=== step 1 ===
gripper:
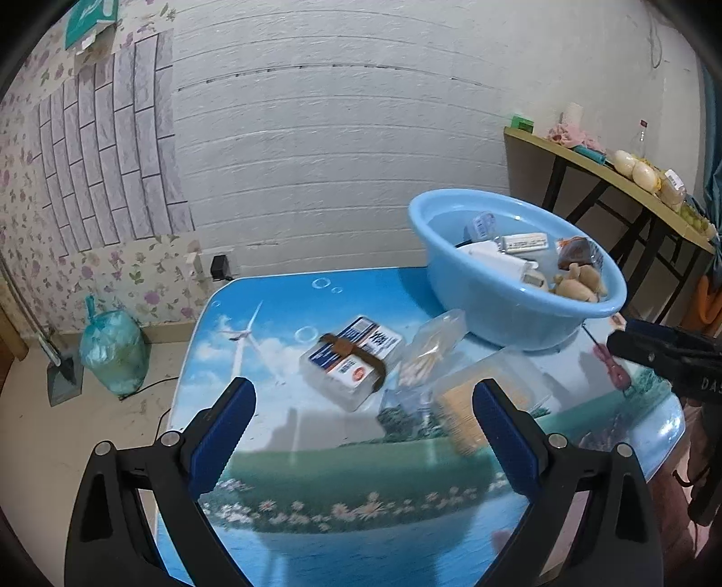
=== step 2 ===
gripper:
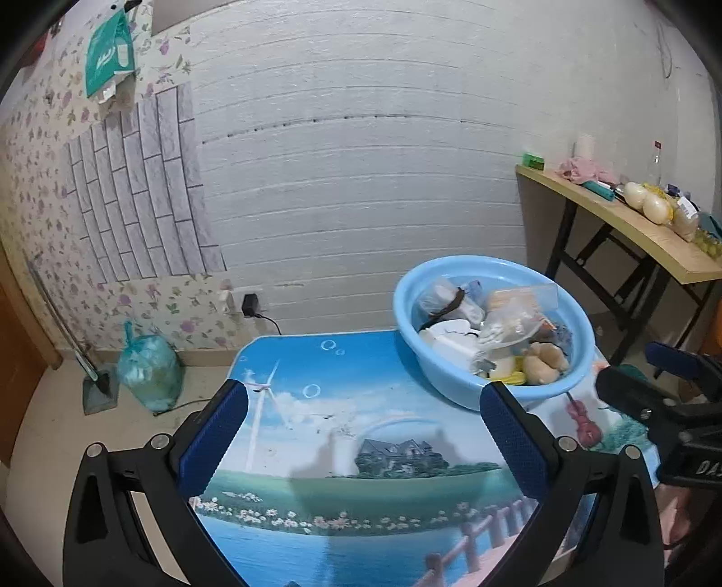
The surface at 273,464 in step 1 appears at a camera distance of 16.2 centimetres.
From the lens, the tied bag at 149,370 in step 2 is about 76.9 centimetres away.
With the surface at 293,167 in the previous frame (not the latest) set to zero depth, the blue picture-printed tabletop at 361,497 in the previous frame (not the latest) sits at -47.0 centimetres.
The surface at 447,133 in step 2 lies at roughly 60.2 centimetres from the camera.
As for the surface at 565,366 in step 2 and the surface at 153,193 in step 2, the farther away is the surface at 153,193 in step 2.
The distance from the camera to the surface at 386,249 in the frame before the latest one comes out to 83.7 centimetres.
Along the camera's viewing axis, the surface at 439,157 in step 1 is 66.4 centimetres out.
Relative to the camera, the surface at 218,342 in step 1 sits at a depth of 24.5 centimetres.
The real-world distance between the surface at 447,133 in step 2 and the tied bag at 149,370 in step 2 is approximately 122.7 centimetres.
